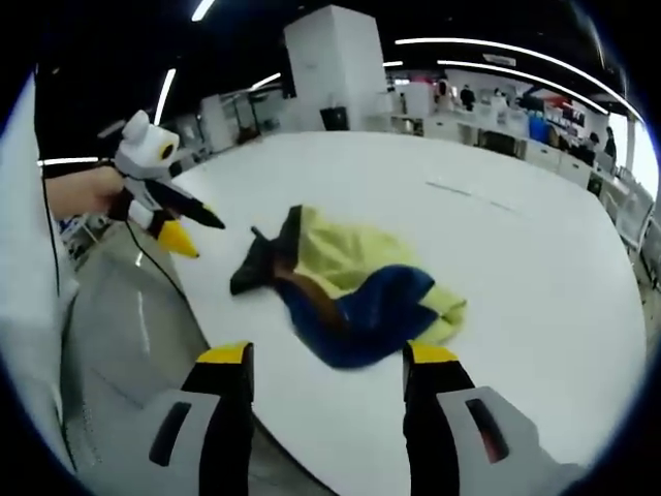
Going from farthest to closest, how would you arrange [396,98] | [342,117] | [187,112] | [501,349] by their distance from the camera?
1. [187,112]
2. [342,117]
3. [396,98]
4. [501,349]

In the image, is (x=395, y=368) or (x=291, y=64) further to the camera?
(x=291, y=64)

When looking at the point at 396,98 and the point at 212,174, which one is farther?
the point at 396,98

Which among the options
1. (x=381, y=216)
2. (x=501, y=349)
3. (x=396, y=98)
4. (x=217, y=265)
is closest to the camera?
(x=501, y=349)

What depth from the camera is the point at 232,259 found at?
37.4 centimetres

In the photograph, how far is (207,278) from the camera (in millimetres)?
343

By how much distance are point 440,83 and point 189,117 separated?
678.2 centimetres

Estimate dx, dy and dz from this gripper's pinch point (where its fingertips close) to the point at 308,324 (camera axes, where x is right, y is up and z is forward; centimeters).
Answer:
(-3.2, -3.0, 10.4)

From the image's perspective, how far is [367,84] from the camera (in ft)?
7.990

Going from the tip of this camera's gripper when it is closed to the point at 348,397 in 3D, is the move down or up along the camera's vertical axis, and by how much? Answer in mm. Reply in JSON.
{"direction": "down", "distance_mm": 86}

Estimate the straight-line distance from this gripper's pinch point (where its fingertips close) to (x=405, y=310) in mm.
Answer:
94

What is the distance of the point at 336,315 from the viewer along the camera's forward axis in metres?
0.210

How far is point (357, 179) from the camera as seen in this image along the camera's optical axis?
22.96 inches

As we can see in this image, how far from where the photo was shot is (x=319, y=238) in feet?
0.940

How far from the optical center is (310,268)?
0.285 m

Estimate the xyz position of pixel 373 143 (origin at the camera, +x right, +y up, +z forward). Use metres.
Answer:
(0.218, 0.493, 0.927)

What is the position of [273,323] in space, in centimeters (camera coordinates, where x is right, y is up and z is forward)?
(-6.6, -9.4, 25.5)

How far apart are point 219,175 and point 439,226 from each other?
1.004m

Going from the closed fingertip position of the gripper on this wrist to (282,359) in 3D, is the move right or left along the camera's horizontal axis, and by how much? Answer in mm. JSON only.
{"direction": "left", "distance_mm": 60}

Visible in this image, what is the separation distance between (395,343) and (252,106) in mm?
8052

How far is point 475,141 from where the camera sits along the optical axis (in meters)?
2.377

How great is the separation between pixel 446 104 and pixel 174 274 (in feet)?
16.262

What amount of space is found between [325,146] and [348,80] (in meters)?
2.103

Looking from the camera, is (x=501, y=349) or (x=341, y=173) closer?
(x=501, y=349)

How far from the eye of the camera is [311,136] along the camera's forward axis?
4.370 ft

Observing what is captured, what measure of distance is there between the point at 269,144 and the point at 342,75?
180.9cm

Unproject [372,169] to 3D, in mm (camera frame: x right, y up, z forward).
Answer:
(139, 240, 631)
